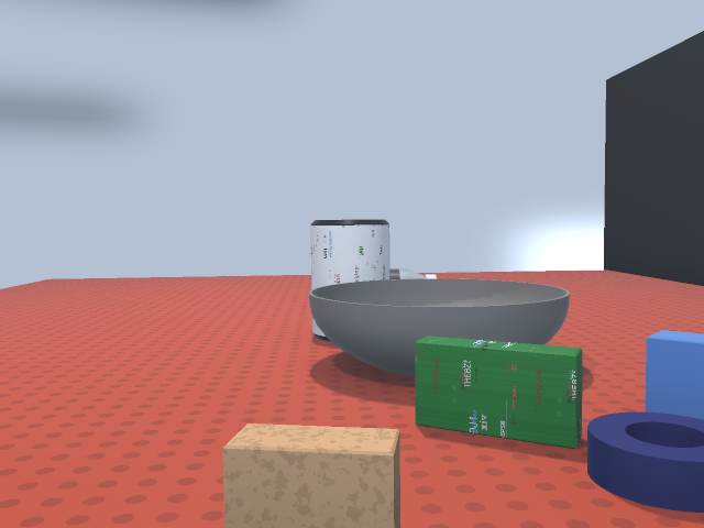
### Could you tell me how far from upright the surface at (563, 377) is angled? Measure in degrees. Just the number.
0

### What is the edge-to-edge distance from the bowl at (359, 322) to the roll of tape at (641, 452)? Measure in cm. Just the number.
10.8

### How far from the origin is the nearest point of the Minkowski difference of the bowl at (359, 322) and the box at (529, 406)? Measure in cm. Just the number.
3.8

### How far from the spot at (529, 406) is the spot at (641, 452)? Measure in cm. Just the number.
7.0

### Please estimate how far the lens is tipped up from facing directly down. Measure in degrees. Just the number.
86

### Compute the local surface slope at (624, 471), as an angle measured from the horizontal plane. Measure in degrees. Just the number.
90

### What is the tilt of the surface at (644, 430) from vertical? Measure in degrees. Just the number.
0

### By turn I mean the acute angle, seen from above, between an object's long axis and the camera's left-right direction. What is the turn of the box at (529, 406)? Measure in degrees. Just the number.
29

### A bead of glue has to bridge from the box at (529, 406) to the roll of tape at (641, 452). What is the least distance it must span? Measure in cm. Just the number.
1.2

